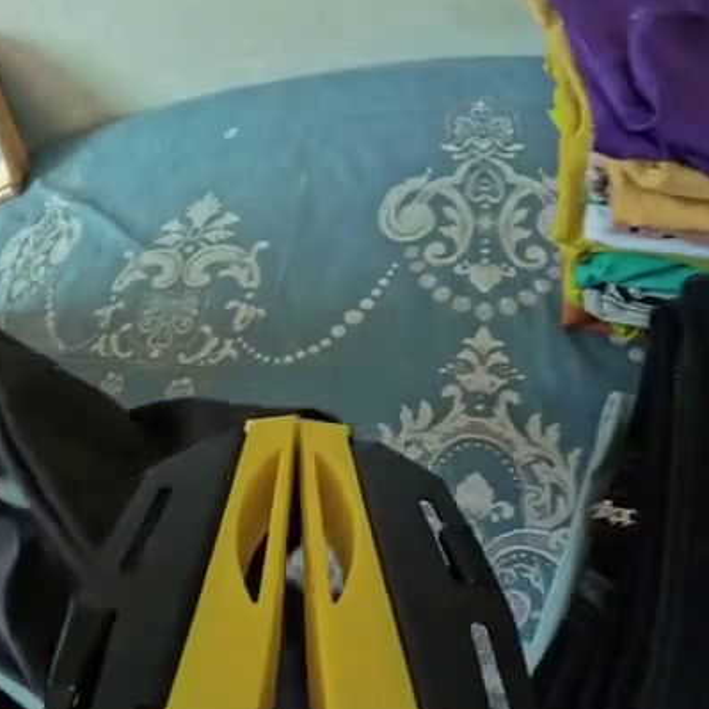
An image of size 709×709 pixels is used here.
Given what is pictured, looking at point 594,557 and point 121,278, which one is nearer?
point 594,557

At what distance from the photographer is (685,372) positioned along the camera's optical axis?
0.247 metres

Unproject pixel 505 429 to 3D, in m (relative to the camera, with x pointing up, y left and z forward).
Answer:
(-0.068, -0.146, 0.467)

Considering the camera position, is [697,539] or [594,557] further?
[594,557]

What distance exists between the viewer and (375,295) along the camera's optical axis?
58.1 centimetres

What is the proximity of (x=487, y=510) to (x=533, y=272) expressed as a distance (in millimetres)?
267

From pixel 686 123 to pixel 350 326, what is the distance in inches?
15.39

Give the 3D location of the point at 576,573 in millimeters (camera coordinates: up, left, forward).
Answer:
(-158, -173, 336)

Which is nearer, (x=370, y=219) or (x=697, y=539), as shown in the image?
(x=697, y=539)

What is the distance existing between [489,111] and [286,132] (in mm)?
311

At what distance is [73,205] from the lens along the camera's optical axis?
878mm

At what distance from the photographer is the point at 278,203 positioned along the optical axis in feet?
2.294

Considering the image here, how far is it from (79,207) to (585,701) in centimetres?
104.5

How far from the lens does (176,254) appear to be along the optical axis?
71.2cm

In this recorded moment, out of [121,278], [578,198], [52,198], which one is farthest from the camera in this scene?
[52,198]

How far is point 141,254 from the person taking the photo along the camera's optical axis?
0.739m

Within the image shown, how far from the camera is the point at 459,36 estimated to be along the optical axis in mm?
741

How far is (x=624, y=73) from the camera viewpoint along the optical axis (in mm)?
288

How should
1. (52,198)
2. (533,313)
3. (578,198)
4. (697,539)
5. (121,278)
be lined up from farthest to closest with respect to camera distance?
(52,198) > (121,278) > (533,313) > (578,198) > (697,539)

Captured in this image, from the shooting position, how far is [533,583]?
394 millimetres

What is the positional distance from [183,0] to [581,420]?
0.896 meters

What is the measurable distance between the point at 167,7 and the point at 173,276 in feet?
1.716

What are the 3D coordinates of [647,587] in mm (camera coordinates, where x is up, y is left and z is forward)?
(-115, -159, 222)
